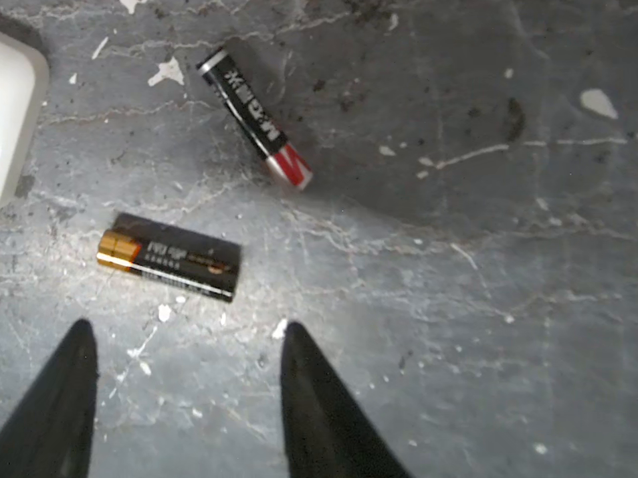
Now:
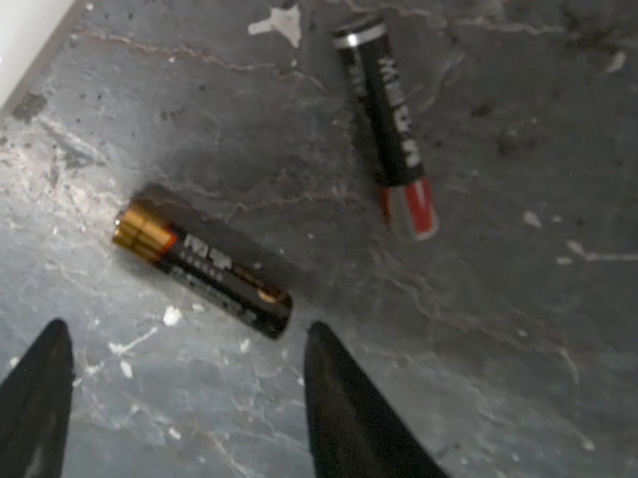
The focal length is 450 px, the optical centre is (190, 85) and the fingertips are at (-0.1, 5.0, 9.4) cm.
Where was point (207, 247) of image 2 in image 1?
[166, 247]
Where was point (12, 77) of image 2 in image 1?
[4, 169]
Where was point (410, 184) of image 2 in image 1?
[277, 152]
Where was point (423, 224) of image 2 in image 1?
[297, 178]
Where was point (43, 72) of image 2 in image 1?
[27, 158]
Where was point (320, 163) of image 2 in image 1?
[227, 160]
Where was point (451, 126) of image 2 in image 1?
[303, 103]
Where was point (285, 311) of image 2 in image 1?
[231, 277]
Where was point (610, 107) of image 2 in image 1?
[403, 53]
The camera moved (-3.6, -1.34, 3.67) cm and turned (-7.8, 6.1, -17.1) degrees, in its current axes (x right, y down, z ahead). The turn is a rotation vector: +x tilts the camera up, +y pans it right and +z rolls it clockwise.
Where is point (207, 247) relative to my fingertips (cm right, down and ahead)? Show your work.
In image 1: (166, 247)
Lens distortion: small
Corrected for the turn = (166, 247) rotated by (7.8, -6.1, 17.1) degrees = (83, 163)
Parallax in x = 83 − 207 = -124 px
Pixels from centre = 83 − 190 = -107 px
Depth = (focal length × move right − pixels from centre × move ahead) / parallax = (450 × (-3.6) − (-107) × 3.67) / (-124) = (-1620 − (-392.69)) / (-124) = -1227.31 / (-124) = 9.9 cm
Right of the camera ≈ 0.4 cm
Down from the camera ≈ 3.3 cm
From the fingertips = (right, down, depth) − fingertips = (0.4, 3.3, 9.9) − (-0.1, 5.0, 9.4) = (0.5, -1.7, 0.5) cm
Is that point where the fingertips would close? maybe
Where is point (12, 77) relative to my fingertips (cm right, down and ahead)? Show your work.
In image 1: (4, 169)
Lens distortion: small
Corrected for the turn = (4, 169) rotated by (7.8, -6.1, 17.1) degrees = (-61, 42)
Parallax in x = -61 − 12 = -73 px
Pixels from centre = -61 − 190 = -251 px
Depth = (focal length × move right − pixels from centre × move ahead) / parallax = (450 × (-3.6) − (-251) × 3.67) / (-73) = (-1620 − (-921.17)) / (-73) = -698.83 / (-73) = 9.6 cm
Right of the camera = (x − centre x) × depth / focal length = (12 − 190) × 9.6 / 450 = -3.8 cm
Down from the camera = (y − centre y) × depth / focal length = (77 − 85) × 9.6 / 450 = -0.2 cm
From the fingertips = (right, down, depth) − fingertips = (-3.8, -0.2, 9.6) − (-0.1, 5.0, 9.4) = (-3.7, -5.2, 0.2) cm
Is that point where the fingertips would close? no
